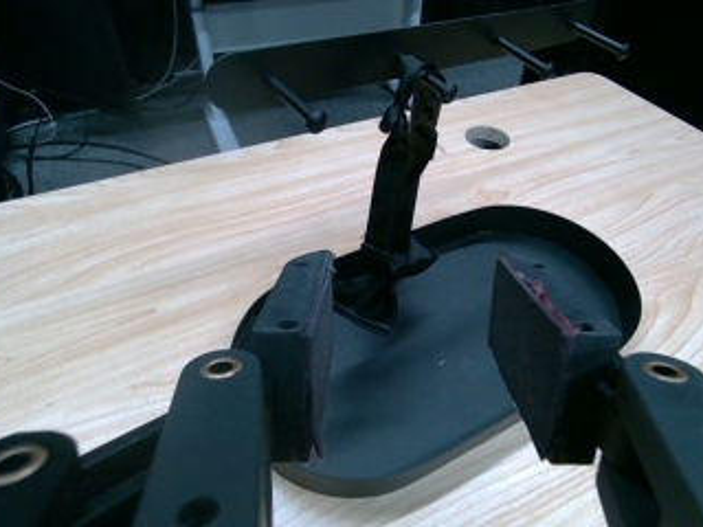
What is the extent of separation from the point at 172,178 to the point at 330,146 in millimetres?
161

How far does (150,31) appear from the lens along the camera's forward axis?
1.80 meters

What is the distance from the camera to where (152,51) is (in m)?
1.85

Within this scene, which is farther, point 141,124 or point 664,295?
point 141,124

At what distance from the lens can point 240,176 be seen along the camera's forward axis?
0.46 m

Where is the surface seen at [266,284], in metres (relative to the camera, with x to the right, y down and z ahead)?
(-0.064, 0.016, 0.369)

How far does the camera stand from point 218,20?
155.0cm

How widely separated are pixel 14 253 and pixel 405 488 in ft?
1.14

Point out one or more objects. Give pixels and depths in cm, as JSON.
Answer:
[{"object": "dark strap", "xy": [398, 187], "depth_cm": 24.8}]

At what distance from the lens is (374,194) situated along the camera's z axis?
256 mm

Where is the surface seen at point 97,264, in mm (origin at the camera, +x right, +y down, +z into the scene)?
(-199, 1, 379)

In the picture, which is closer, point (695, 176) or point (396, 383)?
point (396, 383)

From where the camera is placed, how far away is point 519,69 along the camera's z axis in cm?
214.0

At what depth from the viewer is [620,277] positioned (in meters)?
0.35

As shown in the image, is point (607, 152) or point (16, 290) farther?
point (607, 152)

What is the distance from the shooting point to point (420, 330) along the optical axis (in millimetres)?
339

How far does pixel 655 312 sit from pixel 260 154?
15.03 inches

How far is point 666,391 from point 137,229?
1.360ft
